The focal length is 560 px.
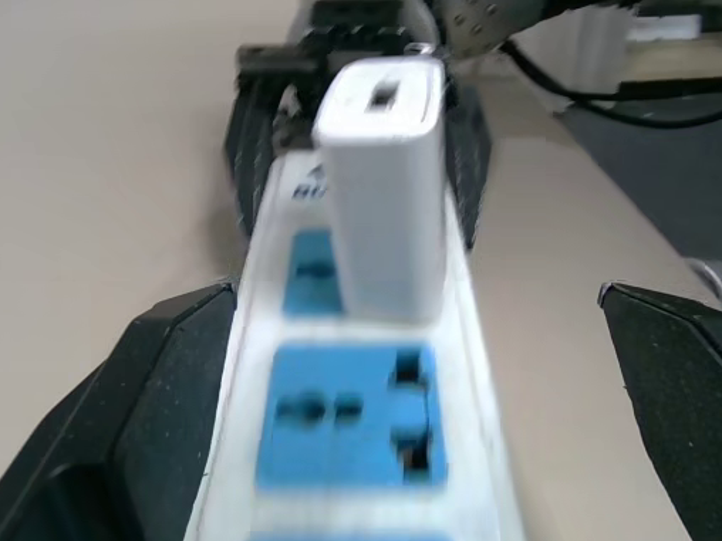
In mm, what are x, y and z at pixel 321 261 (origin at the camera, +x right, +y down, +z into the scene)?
(-10, -2, 144)

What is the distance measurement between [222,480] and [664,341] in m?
0.079

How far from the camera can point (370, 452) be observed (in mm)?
106

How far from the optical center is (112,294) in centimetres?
18.7

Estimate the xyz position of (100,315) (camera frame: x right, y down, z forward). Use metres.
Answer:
(-0.083, 0.015, 0.179)

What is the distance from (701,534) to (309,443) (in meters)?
0.065

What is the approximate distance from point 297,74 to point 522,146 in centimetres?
11.2

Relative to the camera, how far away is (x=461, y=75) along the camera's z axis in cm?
32.2

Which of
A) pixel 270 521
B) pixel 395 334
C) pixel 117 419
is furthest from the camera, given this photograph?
pixel 395 334

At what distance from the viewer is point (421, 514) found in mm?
98

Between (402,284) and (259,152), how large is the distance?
0.088 metres

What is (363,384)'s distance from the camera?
11.7cm

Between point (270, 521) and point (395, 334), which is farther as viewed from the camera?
point (395, 334)

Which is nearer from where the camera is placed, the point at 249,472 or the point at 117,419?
the point at 117,419

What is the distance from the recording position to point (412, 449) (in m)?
0.110

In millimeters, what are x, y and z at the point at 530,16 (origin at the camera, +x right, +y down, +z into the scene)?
(86, -130, 281)

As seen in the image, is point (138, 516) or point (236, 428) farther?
point (236, 428)

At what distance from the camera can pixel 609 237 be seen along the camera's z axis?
8.16 inches

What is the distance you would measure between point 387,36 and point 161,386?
167 millimetres

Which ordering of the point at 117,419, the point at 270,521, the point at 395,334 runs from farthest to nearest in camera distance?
1. the point at 395,334
2. the point at 270,521
3. the point at 117,419

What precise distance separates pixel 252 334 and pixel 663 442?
8.4 cm

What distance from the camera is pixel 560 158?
9.85 inches

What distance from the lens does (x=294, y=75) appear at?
20.9cm
